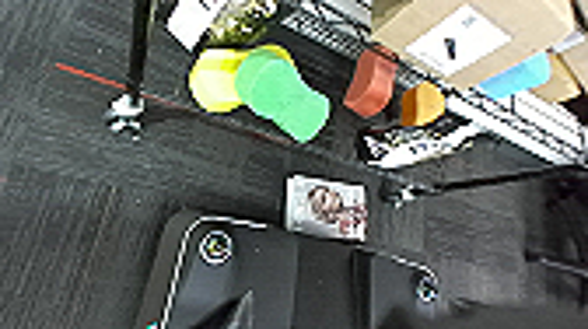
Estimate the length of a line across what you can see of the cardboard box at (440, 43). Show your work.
Real span ≈ 18.6 cm
Endpoints: (379, 43), (554, 43)
Span in the image = 554 − 379 = 175 px
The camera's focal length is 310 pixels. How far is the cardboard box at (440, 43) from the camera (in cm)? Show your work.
Distance from the camera = focal length × real span / span in the image = 310 × 18.6 / 175 = 32.9 cm
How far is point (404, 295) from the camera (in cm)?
73.4
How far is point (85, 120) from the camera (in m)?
0.74
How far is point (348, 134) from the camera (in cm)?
106.9
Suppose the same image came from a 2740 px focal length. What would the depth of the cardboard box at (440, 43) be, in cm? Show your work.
Distance from the camera = focal length × real span / span in the image = 2740 × 18.6 / 175 = 291.2 cm
